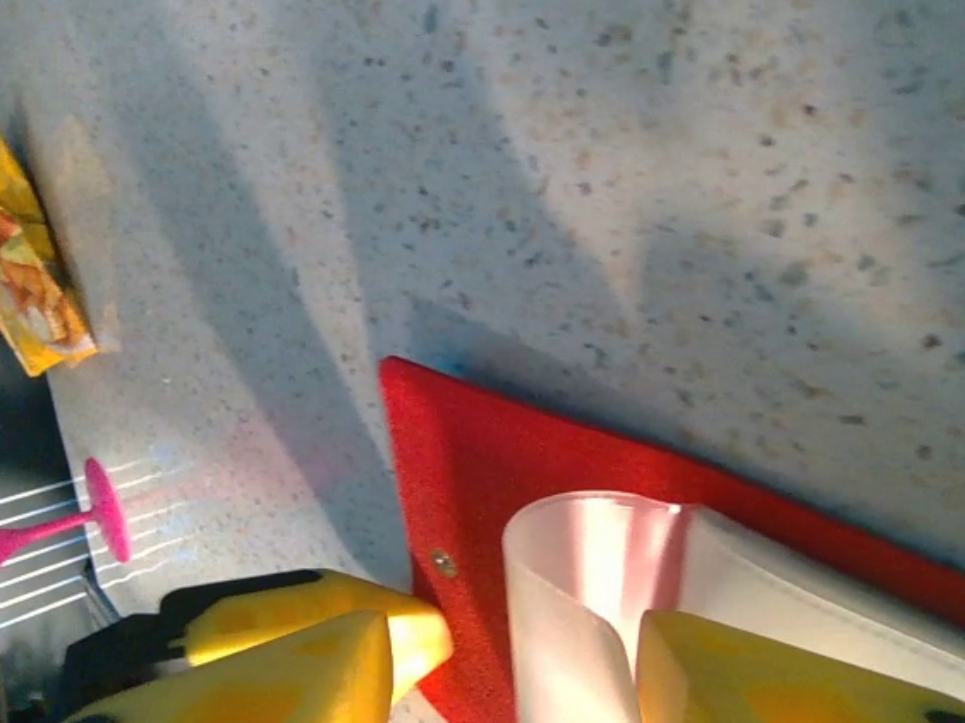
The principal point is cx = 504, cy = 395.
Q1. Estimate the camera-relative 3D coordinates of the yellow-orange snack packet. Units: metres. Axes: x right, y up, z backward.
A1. [-0.258, 0.048, -0.364]

